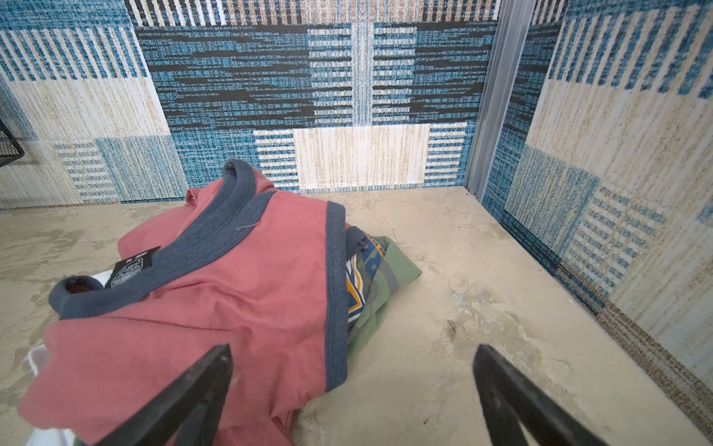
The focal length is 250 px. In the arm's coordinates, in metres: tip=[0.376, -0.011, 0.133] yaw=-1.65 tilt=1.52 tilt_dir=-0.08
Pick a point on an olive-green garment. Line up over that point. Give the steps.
Olive-green garment: at (397, 271)
Where the gripper would land: below the picture
Gap right in the picture ≈ 0.049 m
Gap up in the picture ≈ 0.146 m
Picture right, in the arm's axes = (cos(yaw), sin(yaw)) = (cos(-1.65), sin(-1.65)) = (-0.079, -0.997)
Picture up, in the arm's axes = (-sin(yaw), cos(yaw)) = (0.997, -0.079)
Move = gap right × picture right + gap up × picture up = 0.049 × (-0.079, -0.997) + 0.146 × (0.997, -0.079) = (0.142, -0.060) m
Goal = tip + move = (0.376, -0.011) + (0.142, -0.060) = (0.518, -0.071) m
Distance to move = √(0.142² + (-0.060)²) = 0.154 m
Lined up before the move (within 0.02 m)? 0.154 ≥ 0.02, so no
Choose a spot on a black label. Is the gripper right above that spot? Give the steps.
Black label: at (132, 265)
Where the gripper would land: below the picture
Gap right in the picture ≈ -0.160 m
Gap up in the picture ≈ 0.089 m
Picture right, in the arm's axes = (cos(yaw), sin(yaw)) = (cos(-1.65), sin(-1.65)) = (-0.079, -0.997)
Picture up, in the arm's axes = (-sin(yaw), cos(yaw)) = (0.997, -0.079)
Move = gap right × picture right + gap up × picture up = -0.160 × (-0.079, -0.997) + 0.089 × (0.997, -0.079) = (0.101, 0.152) m
Goal = tip + move = (0.376, -0.011) + (0.101, 0.152) = (0.477, 0.141) m
Distance to move = √(0.101² + 0.152²) = 0.182 m
Lined up (within 0.02 m)? 0.182 ≥ 0.02, so no
